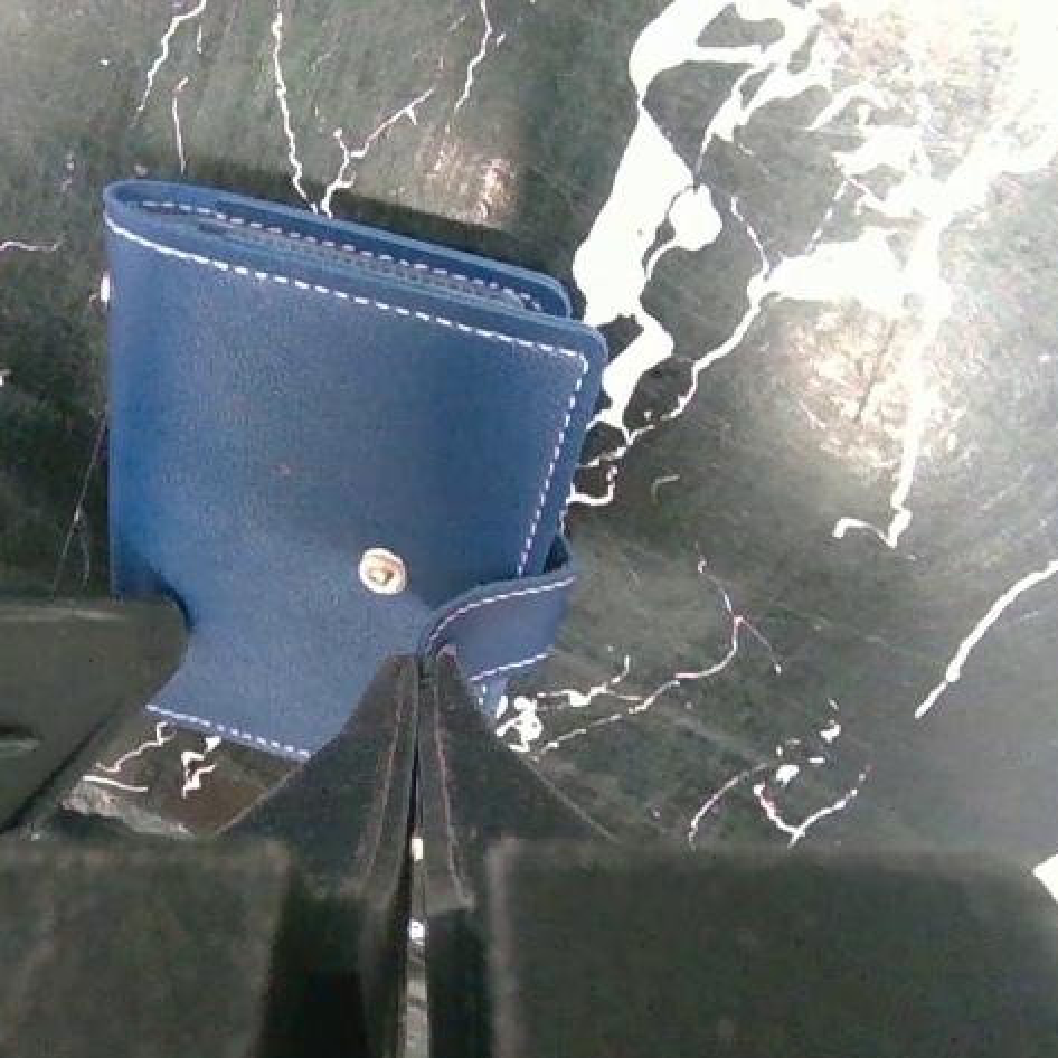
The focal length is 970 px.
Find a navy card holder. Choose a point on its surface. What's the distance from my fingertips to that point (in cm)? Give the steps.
Where the fingertips would meet: at (379, 661), depth ≈ 14.9 cm
Navy card holder: at (361, 370), depth ≈ 14.3 cm
Forward = object depth − fingertip depth = 14.3 − 14.9 = -0.6 cm
Right of the fingertips ≈ -0.2 cm
Down from the fingertips ≈ -4.4 cm
Total distance = √(forward² + right² + down²) = √((-0.6)² + (-0.2)² + (-4.4)²) = 4.4 cm
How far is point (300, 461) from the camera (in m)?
0.155
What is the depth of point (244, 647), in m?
0.180
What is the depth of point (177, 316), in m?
0.144
